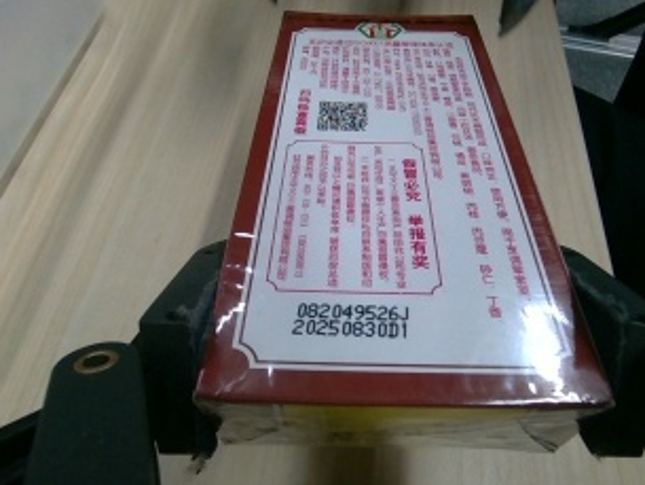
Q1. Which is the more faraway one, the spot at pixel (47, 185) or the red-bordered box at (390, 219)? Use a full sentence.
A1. Between the spot at pixel (47, 185) and the red-bordered box at (390, 219), the one lying at greater depth is the spot at pixel (47, 185).

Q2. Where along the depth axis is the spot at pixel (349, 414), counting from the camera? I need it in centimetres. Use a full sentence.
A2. In camera coordinates, the spot at pixel (349, 414) has a depth of 6.5 centimetres.

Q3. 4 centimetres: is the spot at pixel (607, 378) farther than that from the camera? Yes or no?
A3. yes

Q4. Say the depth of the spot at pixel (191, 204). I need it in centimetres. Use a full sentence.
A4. Relative to the camera, the spot at pixel (191, 204) sits at a depth of 17.8 centimetres.

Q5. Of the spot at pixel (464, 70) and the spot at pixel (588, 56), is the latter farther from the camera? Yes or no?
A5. yes

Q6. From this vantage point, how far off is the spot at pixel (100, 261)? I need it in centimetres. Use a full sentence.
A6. The distance between the lens and the spot at pixel (100, 261) is 16.4 centimetres.

